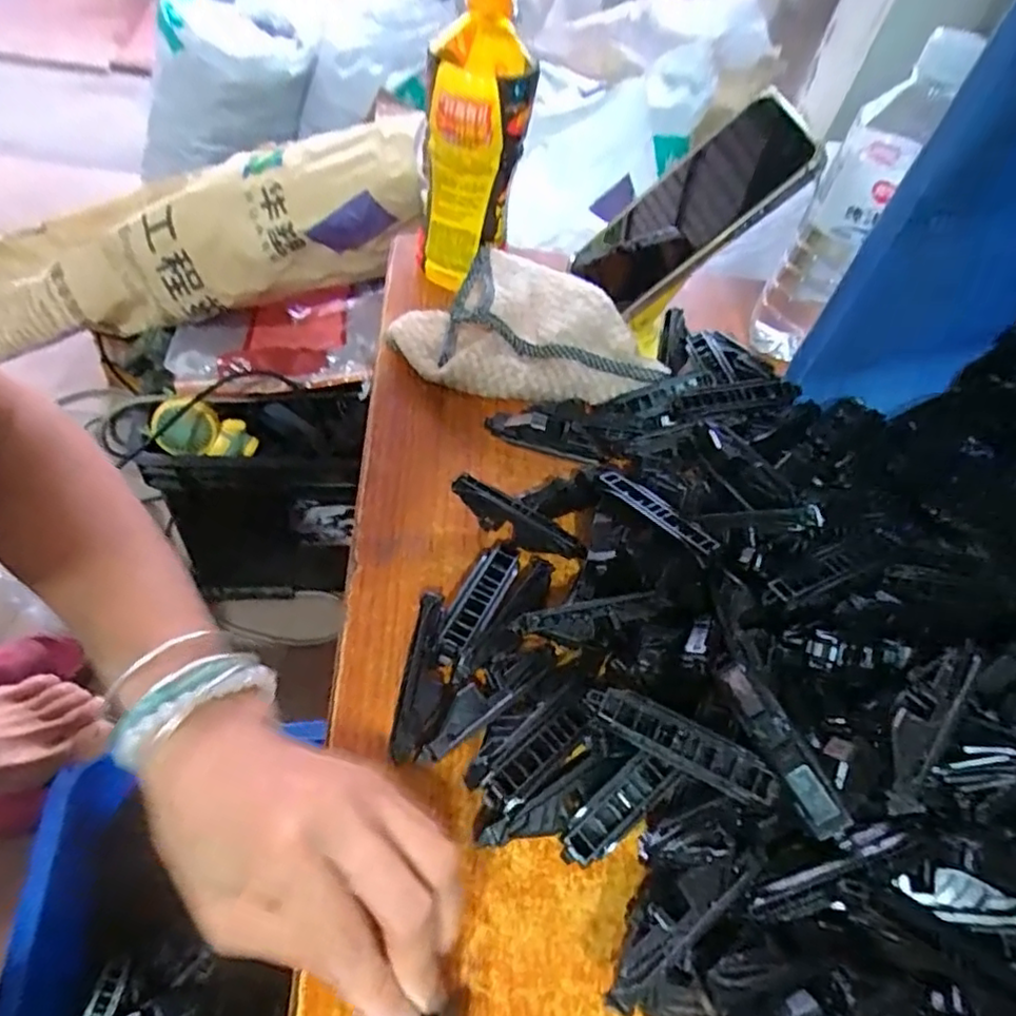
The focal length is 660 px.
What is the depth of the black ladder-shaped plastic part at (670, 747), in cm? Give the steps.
Opposite edges: (587, 696), (778, 794)
Real size ≈ 9.0 cm
Size in pixels = √((778 - 587)² + (794 - 696)²) = 215 px
Depth = focal length × real size / size in pixels = 660 × 9.0 / 215 = 27.6 cm
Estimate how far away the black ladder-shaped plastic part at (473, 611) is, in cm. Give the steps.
Opposite edges: (508, 545), (441, 662)
Real size ≈ 6.8 cm
Size in pixels = √((508 - 441)² + (662 - 545)²) = 135 px
Depth = focal length × real size / size in pixels = 660 × 6.8 / 135 = 33.2 cm
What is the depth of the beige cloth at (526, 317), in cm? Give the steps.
Opposite edges: (406, 313), (642, 386)
Real size ≈ 17.1 cm
Size in pixels = √((642 - 406)² + (386 - 313)²) = 247 px
Depth = focal length × real size / size in pixels = 660 × 17.1 / 247 = 45.7 cm
